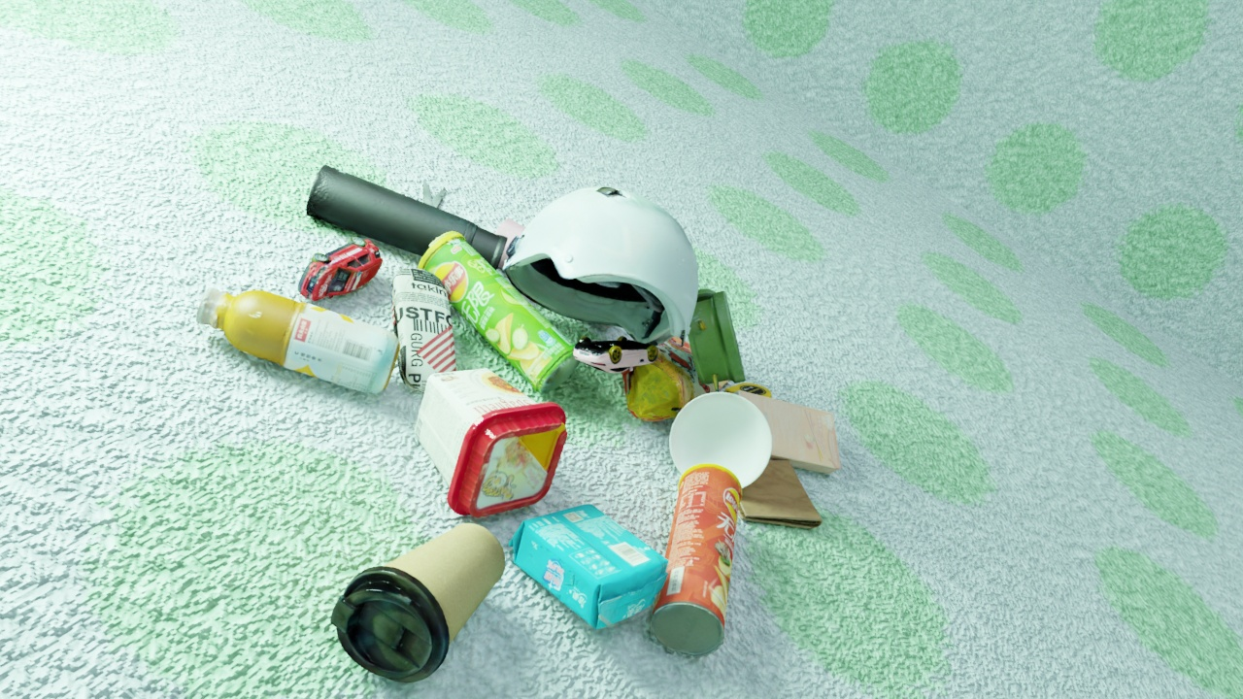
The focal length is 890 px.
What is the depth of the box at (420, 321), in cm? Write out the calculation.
Edges: (407, 268), (420, 389)
Real size parallel to the image plane ≈ 13.4 cm
Size in the image = √((420 − 407)² + (389 − 268)²) = 122 px
Distance from the camera = focal length × real size ÷ size in the image = 890 × 13.4 ÷ 122 = 97.8 cm
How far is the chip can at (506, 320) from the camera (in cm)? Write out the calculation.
Edges: (429, 243), (566, 378)
Real size parallel to the image plane ≈ 22.7 cm
Size in the image = √((566 − 429)² + (378 − 243)²) = 192 px
Distance from the camera = focal length × real size ÷ size in the image = 890 × 22.7 ÷ 192 = 105.2 cm
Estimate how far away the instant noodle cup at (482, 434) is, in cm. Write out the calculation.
Edges: (418, 439), (565, 439)
Real size parallel to the image plane ≈ 14.4 cm
Size in the image = 565 − 418 = 147 px
Distance from the camera = focal length × real size ÷ size in the image = 890 × 14.4 ÷ 147 = 87.2 cm
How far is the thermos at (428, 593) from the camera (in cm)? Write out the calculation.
Edges: (473, 523), (371, 672)
Real size parallel to the image plane ≈ 14.4 cm
Size in the image = √((473 − 371)² + (672 − 523)²) = 181 px
Distance from the camera = focal length × real size ÷ size in the image = 890 × 14.4 ÷ 181 = 70.8 cm
